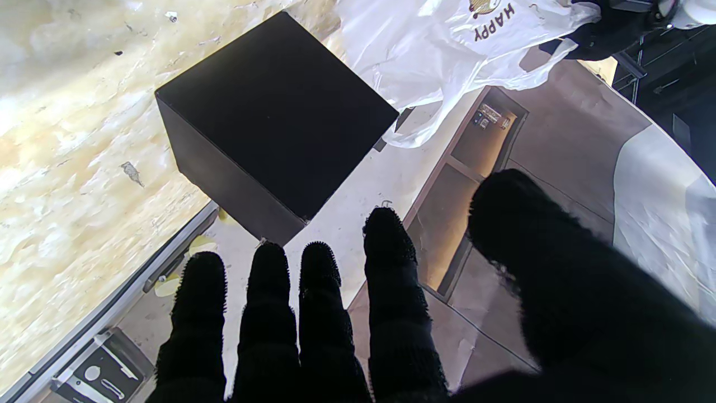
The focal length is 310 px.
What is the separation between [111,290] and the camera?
0.45 m

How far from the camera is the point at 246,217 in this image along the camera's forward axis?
12.38 inches

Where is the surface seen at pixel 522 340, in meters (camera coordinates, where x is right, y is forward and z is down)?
(0.345, 0.588, 0.271)

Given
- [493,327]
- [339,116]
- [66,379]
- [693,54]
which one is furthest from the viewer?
[693,54]

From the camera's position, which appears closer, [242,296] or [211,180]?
[211,180]

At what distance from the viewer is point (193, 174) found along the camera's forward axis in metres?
0.32

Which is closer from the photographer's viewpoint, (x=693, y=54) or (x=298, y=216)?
(x=298, y=216)

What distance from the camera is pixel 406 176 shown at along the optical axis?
0.73 metres

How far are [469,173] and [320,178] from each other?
658 millimetres

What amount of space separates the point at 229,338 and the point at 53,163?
0.41 m

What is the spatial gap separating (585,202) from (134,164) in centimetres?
103.7

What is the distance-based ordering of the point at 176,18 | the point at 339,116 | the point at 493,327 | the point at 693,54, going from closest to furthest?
the point at 176,18 < the point at 339,116 < the point at 493,327 < the point at 693,54

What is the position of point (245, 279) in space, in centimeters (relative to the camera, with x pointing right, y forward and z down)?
(-17.9, 55.0, 14.1)

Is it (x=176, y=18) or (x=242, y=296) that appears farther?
(x=242, y=296)

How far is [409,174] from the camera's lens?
735mm

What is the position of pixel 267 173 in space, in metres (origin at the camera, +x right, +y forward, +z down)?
(-0.056, 0.222, -0.020)

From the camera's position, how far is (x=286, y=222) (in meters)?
0.25

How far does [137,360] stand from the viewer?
19.36 inches

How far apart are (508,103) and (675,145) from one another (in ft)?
2.00

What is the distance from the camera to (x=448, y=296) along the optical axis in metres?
0.60

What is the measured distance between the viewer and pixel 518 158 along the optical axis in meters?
0.87

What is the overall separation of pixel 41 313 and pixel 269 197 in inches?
12.03

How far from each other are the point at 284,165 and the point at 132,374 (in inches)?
19.42
